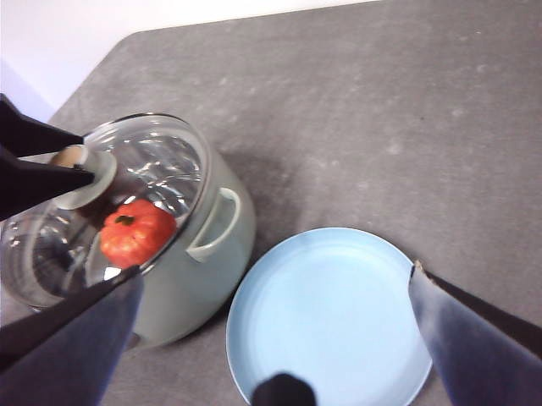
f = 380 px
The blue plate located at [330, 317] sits 38.3 cm from the camera.
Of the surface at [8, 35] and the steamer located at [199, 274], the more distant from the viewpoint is the surface at [8, 35].
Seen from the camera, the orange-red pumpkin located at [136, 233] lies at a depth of 39.7 cm.
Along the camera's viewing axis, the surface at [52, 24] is 103.9 cm out.
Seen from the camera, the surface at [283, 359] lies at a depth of 37.5 cm.
